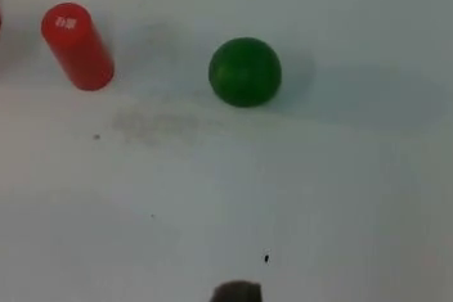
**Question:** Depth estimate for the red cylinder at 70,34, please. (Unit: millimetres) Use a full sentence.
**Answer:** The range from the camera to the red cylinder at 70,34 is 449 millimetres.

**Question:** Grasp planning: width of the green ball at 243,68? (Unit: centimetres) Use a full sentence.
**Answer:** Measured across, the green ball at 243,68 comes to 4.3 centimetres.

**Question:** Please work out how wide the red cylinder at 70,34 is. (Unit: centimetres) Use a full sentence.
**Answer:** In reality, the red cylinder at 70,34 is 2.7 centimetres wide.

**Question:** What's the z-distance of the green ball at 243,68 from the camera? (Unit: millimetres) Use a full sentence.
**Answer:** The z-distance from the camera to the green ball at 243,68 is 463 millimetres.

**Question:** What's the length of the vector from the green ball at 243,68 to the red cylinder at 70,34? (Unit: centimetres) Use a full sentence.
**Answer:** The straight-line distance between the green ball at 243,68 and the red cylinder at 70,34 is 10.1 centimetres.

